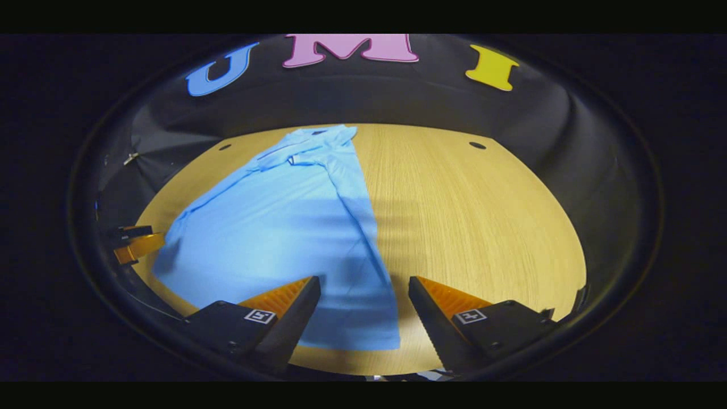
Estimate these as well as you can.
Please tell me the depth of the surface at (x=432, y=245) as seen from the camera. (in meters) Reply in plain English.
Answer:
From the lens, the surface at (x=432, y=245) is about 0.204 m away.
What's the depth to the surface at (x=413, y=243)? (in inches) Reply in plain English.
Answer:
The range from the camera to the surface at (x=413, y=243) is 8.2 in.
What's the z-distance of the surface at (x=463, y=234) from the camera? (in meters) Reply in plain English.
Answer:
The surface at (x=463, y=234) sits 0.210 m from the camera.
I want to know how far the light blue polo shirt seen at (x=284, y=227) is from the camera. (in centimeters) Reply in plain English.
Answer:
From the lens, the light blue polo shirt seen at (x=284, y=227) is about 22.7 cm away.
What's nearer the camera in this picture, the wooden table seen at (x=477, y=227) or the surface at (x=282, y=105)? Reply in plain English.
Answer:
Comparing how far the wooden table seen at (x=477, y=227) and the surface at (x=282, y=105) are from the camera, the nearer is the wooden table seen at (x=477, y=227).
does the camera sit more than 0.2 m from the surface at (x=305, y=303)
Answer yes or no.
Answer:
No
